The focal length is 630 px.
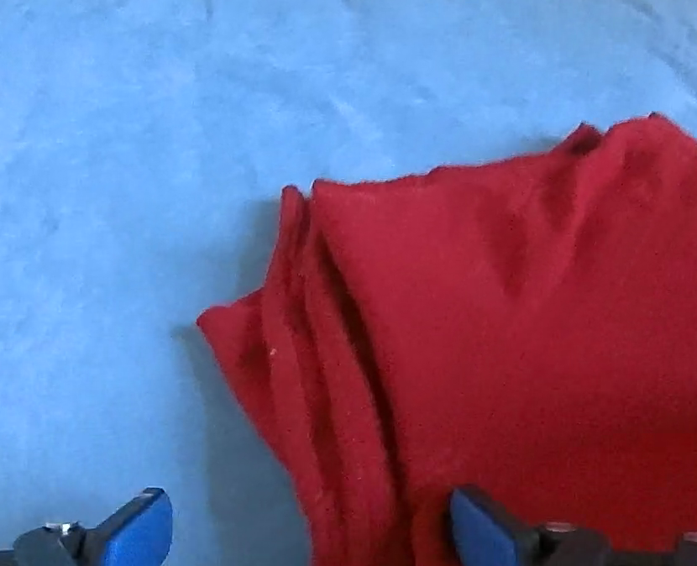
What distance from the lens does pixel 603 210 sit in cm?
25.1

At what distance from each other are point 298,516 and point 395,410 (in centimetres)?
4.2

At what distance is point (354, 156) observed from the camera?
0.299 meters

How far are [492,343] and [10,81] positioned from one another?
38.2cm

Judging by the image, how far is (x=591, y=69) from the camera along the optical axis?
15.12 inches

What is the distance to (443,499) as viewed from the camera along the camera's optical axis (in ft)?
0.520

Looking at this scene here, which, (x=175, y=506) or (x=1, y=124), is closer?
(x=175, y=506)

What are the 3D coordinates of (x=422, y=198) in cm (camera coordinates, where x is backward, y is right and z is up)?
(-24.6, 2.9, 3.4)

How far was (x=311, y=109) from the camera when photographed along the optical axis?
330 millimetres

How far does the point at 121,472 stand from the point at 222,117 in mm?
209

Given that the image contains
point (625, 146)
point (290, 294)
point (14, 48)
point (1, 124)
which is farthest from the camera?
point (14, 48)

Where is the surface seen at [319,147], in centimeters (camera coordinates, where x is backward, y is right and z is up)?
(-30.4, -1.4, 6.7)

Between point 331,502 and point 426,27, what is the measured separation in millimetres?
359

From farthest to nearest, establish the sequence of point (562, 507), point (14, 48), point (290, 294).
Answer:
point (14, 48) → point (290, 294) → point (562, 507)

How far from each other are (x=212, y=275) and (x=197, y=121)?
0.122m

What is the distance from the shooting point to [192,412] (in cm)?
19.8

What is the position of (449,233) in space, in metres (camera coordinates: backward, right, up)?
(-0.232, 0.038, 0.019)

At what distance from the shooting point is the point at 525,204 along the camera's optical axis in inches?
9.86

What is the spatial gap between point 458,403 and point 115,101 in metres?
0.280

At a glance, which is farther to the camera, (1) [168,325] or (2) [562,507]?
(1) [168,325]

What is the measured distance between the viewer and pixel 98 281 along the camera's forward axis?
0.240m

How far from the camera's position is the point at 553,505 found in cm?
16.2

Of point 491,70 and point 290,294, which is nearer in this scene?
point 290,294
